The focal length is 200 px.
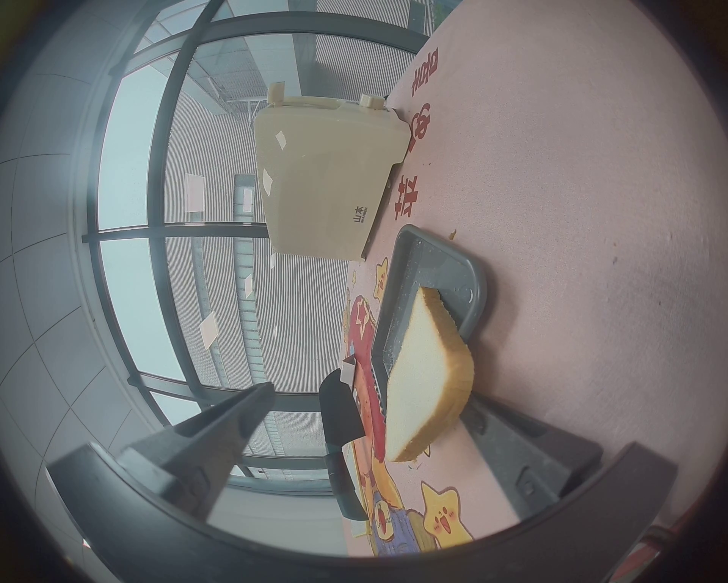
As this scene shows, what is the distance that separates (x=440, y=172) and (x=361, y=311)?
26.6cm

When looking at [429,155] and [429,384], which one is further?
[429,155]

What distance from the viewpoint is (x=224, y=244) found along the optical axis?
3.454 ft

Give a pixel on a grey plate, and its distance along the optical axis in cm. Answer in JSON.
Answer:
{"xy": [435, 266], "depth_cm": 12.8}

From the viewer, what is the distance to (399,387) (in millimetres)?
119

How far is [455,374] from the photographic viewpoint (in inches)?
2.54

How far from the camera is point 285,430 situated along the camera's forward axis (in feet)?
6.04

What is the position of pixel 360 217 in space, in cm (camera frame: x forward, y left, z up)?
(25.3, 0.5, 9.8)

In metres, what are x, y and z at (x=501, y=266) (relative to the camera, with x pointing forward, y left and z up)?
(0.078, -0.062, 0.011)

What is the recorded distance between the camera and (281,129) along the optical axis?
15.2 cm

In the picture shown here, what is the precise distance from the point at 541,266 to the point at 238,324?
5.212ft

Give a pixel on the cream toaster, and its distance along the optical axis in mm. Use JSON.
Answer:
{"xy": [330, 178], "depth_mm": 201}

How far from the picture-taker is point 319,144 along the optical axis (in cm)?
16.8

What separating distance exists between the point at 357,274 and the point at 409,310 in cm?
25.9

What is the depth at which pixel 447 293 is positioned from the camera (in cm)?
11.2

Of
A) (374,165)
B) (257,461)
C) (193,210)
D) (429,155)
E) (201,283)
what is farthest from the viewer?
(257,461)

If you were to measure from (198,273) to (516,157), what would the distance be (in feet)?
5.14

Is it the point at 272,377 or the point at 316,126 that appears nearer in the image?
the point at 316,126

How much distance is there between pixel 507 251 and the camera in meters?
0.07
